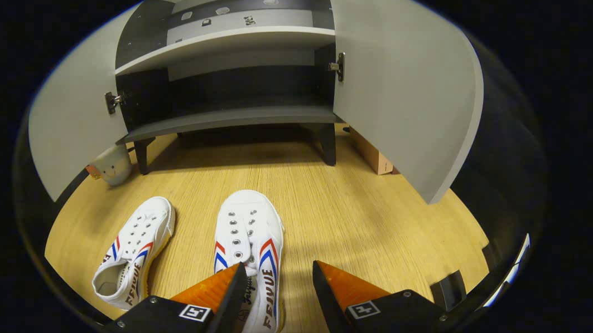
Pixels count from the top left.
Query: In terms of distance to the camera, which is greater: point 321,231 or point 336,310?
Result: point 321,231
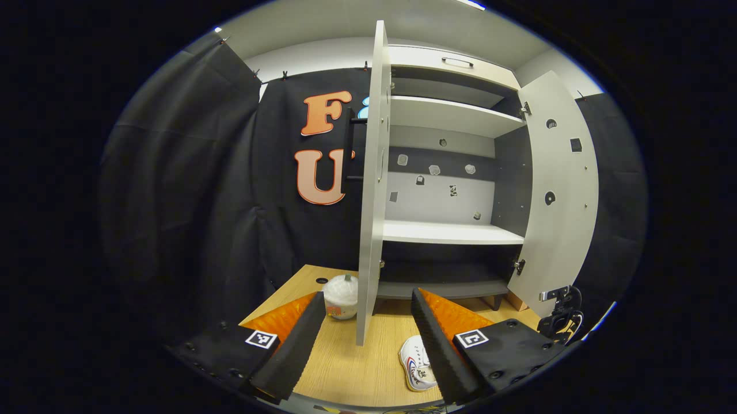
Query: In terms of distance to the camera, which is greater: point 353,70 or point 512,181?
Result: point 353,70
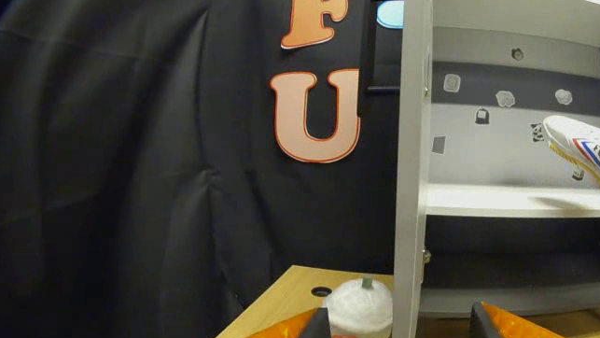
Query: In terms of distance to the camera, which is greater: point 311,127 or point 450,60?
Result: point 311,127
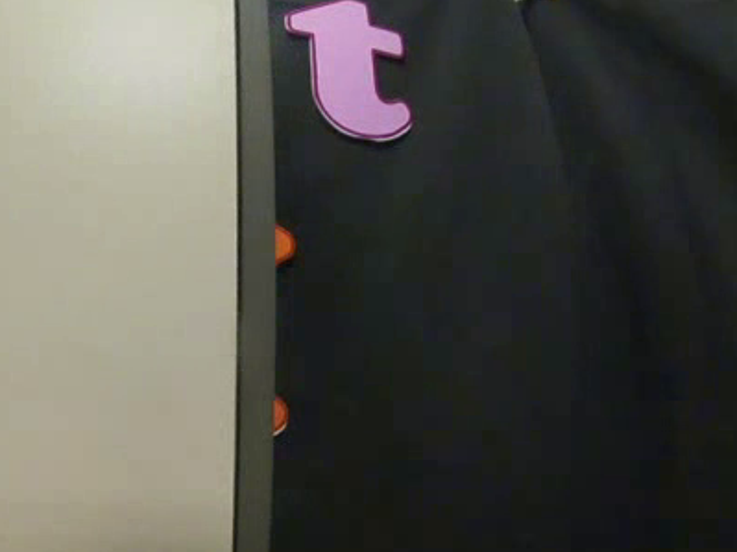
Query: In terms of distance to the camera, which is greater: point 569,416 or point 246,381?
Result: point 569,416
